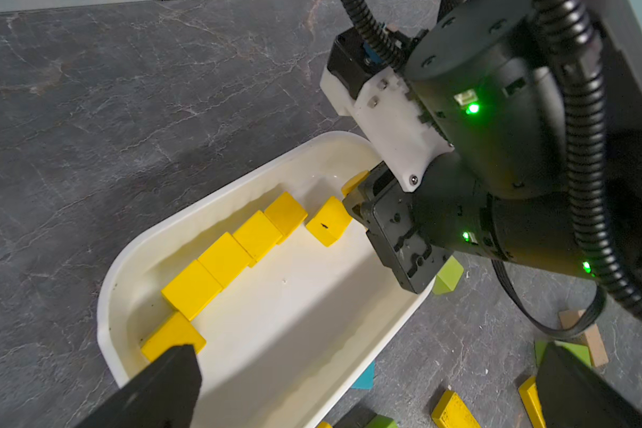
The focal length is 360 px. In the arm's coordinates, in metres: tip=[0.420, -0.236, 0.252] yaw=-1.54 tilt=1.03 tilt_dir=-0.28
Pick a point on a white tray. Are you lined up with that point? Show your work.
White tray: pixel (309, 313)
Going straight down, the gripper lands at: (233, 368)
Gap right in the image ~ 0.059 m
Gap up in the image ~ 0.039 m
Image right, in the arm's axes = (cos(yaw), sin(yaw)) = (cos(-1.54), sin(-1.54)) = (0.031, -1.000)
Image up, in the arm's axes = (-sin(yaw), cos(yaw)) = (1.000, 0.031)
Move = gap right * image right + gap up * image up = 0.059 * (0.031, -1.000) + 0.039 * (1.000, 0.031) = (0.041, -0.058) m
New position = tip + move = (0.420, -0.236) + (0.041, -0.058) = (0.461, -0.294) m
Length of the move = sqrt(0.041**2 + (-0.058)**2) = 0.071 m
Lined up (within 0.02 m)? 0.071 >= 0.02, so no
